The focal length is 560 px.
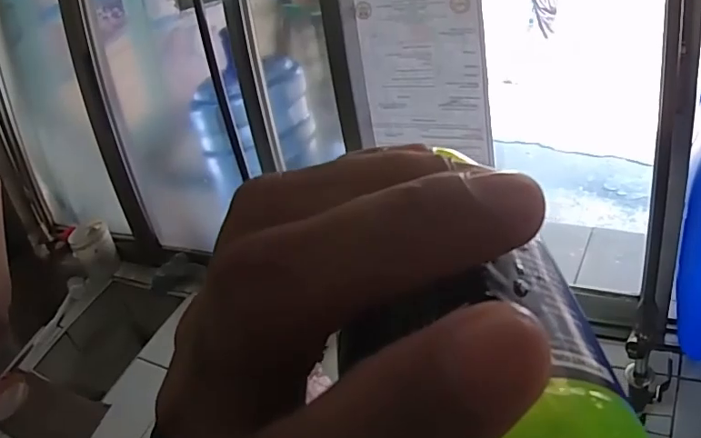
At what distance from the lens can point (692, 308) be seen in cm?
66.3

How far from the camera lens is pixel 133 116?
1.918 m

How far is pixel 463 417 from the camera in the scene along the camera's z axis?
0.062m

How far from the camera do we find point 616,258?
0.955 meters
